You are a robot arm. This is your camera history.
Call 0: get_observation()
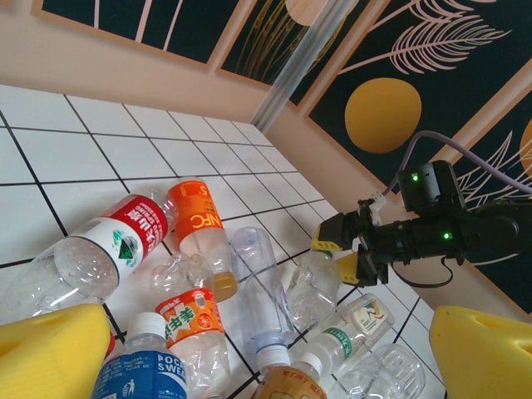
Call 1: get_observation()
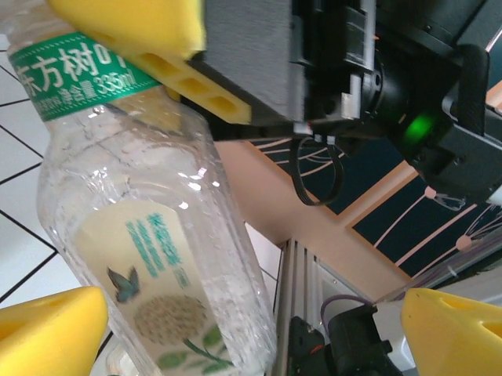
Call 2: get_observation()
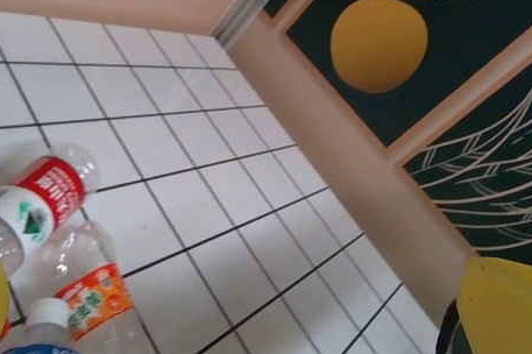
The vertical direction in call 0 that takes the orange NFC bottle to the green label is down.
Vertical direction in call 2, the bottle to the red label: up.
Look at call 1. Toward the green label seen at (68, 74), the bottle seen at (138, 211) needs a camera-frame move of 0.02 metres left, 0.04 metres up and 0.01 metres back.
